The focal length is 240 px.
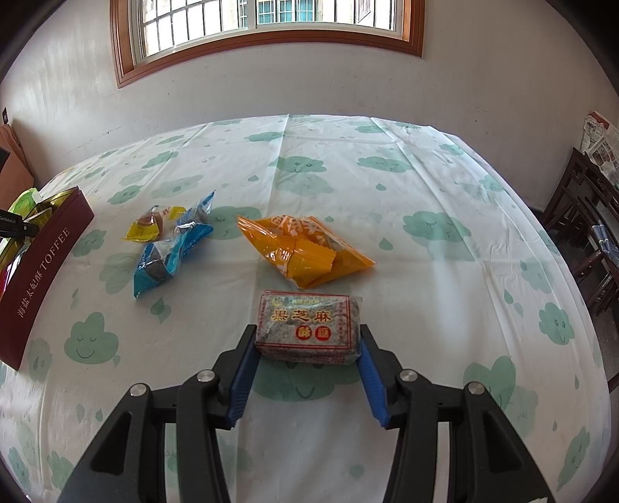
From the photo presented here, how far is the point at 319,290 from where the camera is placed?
0.146 metres

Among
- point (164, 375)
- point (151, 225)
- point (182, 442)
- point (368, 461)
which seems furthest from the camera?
point (151, 225)

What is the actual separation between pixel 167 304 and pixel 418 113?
125.1cm

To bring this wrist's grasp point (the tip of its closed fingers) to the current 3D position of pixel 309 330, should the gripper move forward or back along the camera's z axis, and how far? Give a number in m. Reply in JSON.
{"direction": "back", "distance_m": 0.025}

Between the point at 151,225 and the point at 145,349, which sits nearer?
the point at 145,349

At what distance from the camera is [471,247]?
0.171 meters

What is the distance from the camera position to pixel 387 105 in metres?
0.875

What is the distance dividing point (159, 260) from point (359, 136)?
336mm

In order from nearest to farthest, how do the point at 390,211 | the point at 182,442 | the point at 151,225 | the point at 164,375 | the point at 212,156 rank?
the point at 182,442 < the point at 164,375 < the point at 151,225 < the point at 390,211 < the point at 212,156

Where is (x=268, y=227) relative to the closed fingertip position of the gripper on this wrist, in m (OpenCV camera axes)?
(-0.022, -0.060, 0.008)

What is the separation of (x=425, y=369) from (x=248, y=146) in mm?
334

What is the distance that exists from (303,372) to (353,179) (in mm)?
196

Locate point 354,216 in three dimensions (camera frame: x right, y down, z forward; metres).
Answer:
(0.042, -0.043, 0.193)

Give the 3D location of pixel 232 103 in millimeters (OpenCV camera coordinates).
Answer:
(-341, -771, 891)

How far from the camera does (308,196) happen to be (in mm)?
213

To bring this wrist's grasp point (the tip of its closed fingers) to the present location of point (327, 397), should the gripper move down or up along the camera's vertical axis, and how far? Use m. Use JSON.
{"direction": "down", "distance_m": 0.028}

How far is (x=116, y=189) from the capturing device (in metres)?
0.259

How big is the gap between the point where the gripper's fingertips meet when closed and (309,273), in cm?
3.3

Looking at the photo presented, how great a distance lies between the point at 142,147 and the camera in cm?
37.3

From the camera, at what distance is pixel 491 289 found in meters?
0.142

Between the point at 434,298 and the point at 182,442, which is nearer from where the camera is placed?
the point at 182,442

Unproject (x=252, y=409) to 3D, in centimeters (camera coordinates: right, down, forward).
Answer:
(-2.6, 7.1, 10.0)

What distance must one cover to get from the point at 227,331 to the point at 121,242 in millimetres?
157

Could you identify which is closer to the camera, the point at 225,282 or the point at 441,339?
the point at 441,339

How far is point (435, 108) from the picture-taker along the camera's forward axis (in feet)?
2.762

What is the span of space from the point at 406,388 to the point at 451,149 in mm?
425

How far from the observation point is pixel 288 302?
0.114 m
